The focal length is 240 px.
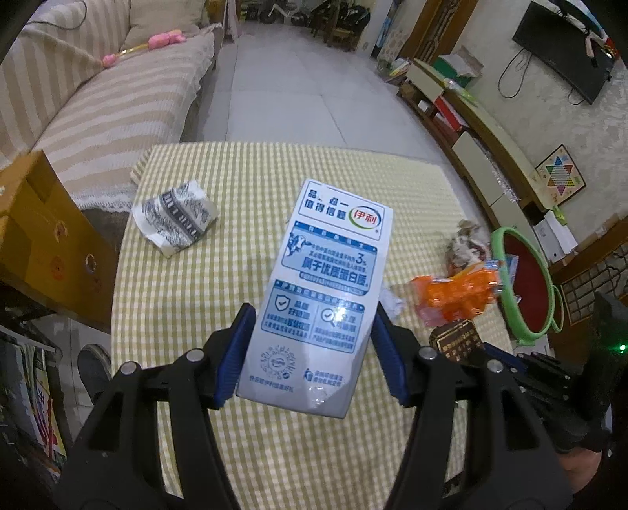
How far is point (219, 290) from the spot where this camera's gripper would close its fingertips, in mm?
140

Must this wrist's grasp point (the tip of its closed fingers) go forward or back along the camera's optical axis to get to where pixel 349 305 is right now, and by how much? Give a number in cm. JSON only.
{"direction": "back", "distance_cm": 2.5}

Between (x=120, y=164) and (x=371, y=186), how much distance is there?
464mm

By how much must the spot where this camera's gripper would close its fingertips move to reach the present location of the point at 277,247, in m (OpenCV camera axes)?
(-0.040, -0.033, 0.140)

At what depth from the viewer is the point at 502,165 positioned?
0.950 m

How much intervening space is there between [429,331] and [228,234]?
0.275 m

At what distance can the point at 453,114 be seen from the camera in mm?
1168

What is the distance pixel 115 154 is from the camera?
34.0cm

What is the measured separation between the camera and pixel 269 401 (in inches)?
3.42

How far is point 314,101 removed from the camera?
1.295 m

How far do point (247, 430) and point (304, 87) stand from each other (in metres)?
1.731

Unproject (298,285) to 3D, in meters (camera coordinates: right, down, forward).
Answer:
(-0.006, 0.017, 0.105)

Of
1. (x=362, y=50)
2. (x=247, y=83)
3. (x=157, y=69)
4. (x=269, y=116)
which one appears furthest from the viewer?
(x=362, y=50)

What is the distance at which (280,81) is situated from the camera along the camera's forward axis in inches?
53.96

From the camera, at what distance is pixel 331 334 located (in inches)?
3.93

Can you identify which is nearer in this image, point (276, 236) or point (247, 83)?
point (276, 236)

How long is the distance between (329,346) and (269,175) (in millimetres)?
273

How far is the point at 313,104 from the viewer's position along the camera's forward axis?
1274 millimetres

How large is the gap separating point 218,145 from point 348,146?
3.034ft

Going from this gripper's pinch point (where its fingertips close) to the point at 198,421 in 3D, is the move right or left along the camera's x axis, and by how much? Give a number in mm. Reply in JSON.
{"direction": "left", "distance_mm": 30}

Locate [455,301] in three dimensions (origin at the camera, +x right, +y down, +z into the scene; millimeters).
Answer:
(159, 60, 228)

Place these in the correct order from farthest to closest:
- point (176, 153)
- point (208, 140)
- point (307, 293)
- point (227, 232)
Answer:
point (208, 140), point (176, 153), point (227, 232), point (307, 293)

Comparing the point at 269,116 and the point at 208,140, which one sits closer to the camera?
the point at 208,140

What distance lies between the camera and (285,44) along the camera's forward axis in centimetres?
190.0

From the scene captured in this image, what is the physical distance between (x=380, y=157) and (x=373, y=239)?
0.338 metres

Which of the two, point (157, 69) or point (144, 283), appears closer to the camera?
point (144, 283)

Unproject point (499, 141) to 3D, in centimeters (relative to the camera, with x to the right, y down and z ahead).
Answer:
(101.7, -57.3, 92.2)
